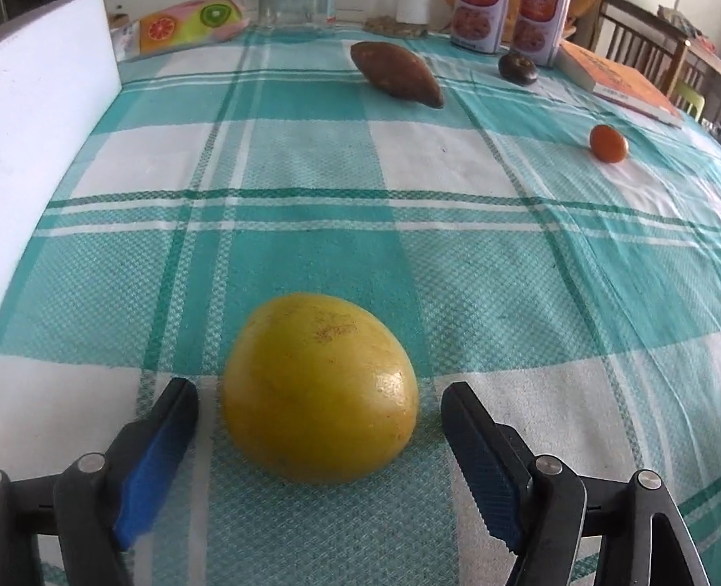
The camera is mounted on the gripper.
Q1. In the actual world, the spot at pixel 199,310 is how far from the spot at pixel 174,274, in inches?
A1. 0.9

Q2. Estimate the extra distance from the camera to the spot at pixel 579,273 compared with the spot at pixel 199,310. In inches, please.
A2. 1.4

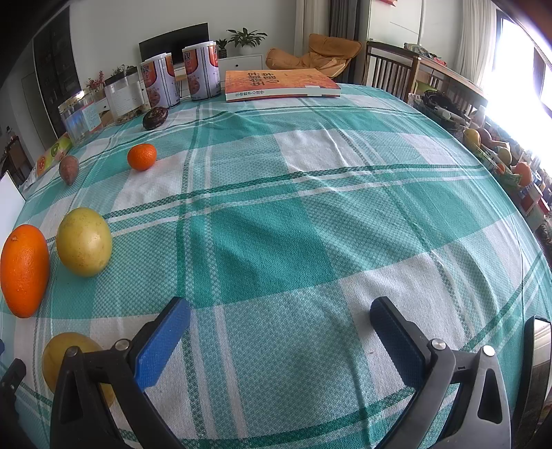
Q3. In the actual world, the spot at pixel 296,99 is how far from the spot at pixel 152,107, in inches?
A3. 11.1

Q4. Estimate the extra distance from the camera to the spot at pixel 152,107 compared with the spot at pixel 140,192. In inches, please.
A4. 5.6

